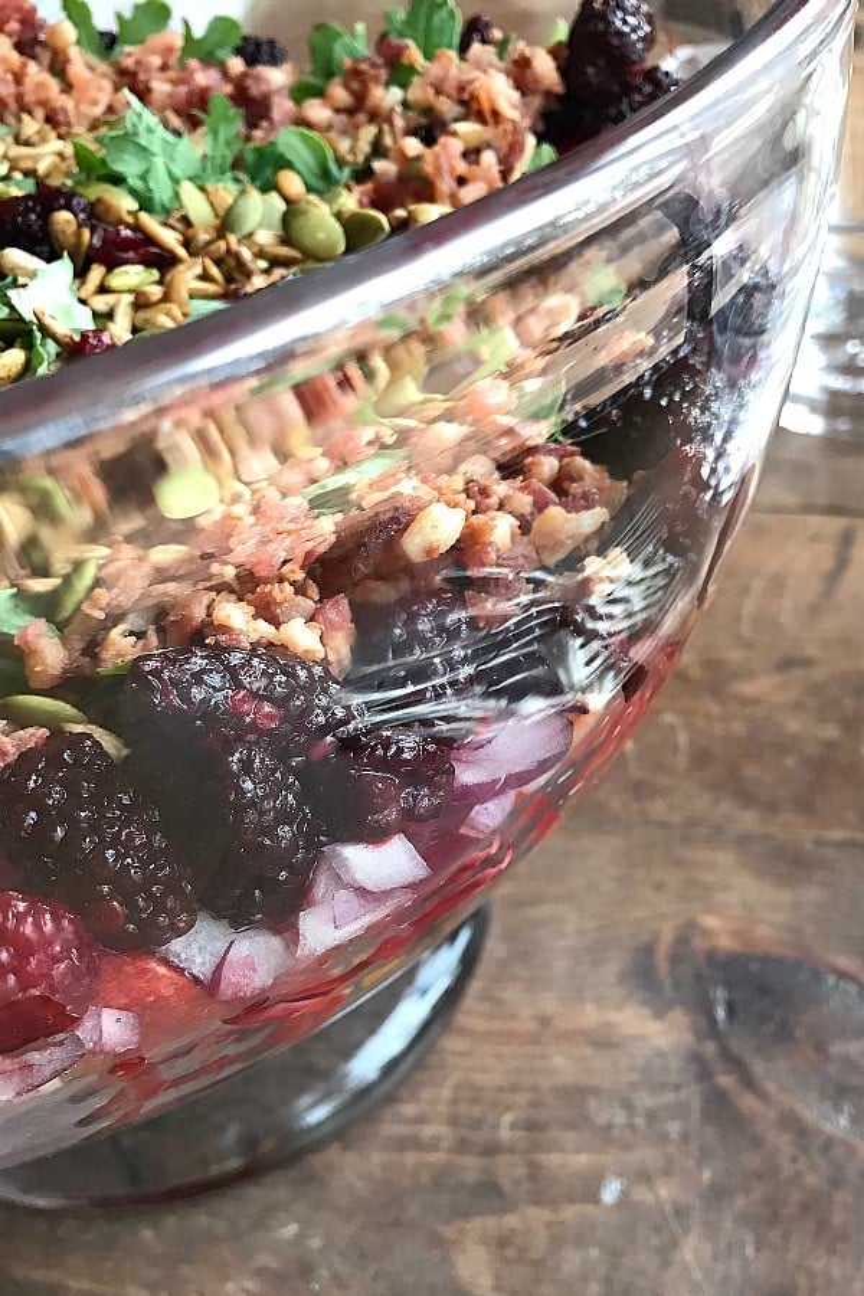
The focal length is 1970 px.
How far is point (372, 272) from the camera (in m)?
0.186
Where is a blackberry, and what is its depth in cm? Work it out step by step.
Pixel: (234, 699)
Edge pixels: (121, 693), (360, 710)
Size in the image = √((360 − 121)² + (710 − 693)²) = 240 px
Actual size ≈ 2.5 cm
Depth = focal length × actual size / size in the image = 1970 × 2.5 / 240 = 20.5 cm
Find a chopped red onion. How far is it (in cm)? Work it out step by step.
Pixel: (510, 756)
Edge pixels: (454, 788), (572, 725)
Size in the image = √((572 − 454)² + (788 − 725)²) = 134 px
Actual size ≈ 1.6 cm
Depth = focal length × actual size / size in the image = 1970 × 1.6 / 134 = 23.5 cm
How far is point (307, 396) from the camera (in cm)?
18.8
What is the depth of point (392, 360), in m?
0.191
